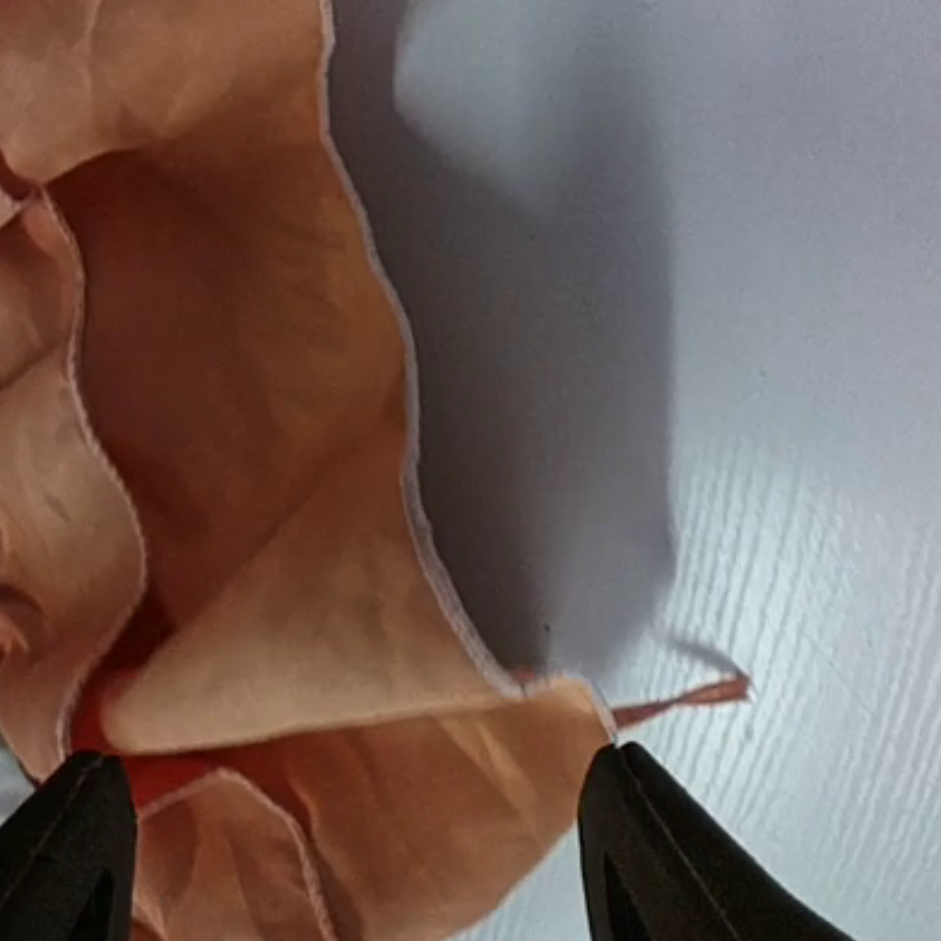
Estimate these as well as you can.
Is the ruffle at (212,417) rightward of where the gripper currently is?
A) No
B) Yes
A
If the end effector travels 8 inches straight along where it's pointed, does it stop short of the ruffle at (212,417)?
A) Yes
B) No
B
